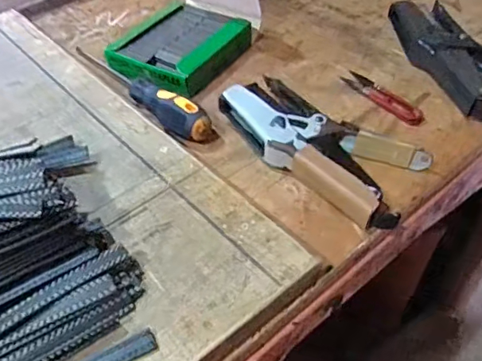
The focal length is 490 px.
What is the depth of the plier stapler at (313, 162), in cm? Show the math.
Edges: (235, 84), (417, 170)
Physical size across the view ~ 17.4 cm
Size in pixels = sqrt((417 - 235)**2 + (170 - 84)**2) = 201 px
Depth = focal length * physical size / size in pixels = 490 * 17.4 / 201 = 42.4 cm
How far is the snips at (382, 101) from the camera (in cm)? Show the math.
Edges: (341, 77), (418, 125)
Physical size across the view ~ 9.1 cm
Size in pixels = sqrt((418 - 341)**2 + (125 - 77)**2) = 91 px
Depth = focal length * physical size / size in pixels = 490 * 9.1 / 91 = 49.0 cm
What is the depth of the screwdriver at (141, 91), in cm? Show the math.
Edges: (78, 53), (211, 120)
Physical size across the view ~ 14.4 cm
Size in pixels = sqrt((211 - 78)**2 + (120 - 53)**2) = 149 px
Depth = focal length * physical size / size in pixels = 490 * 14.4 / 149 = 47.4 cm
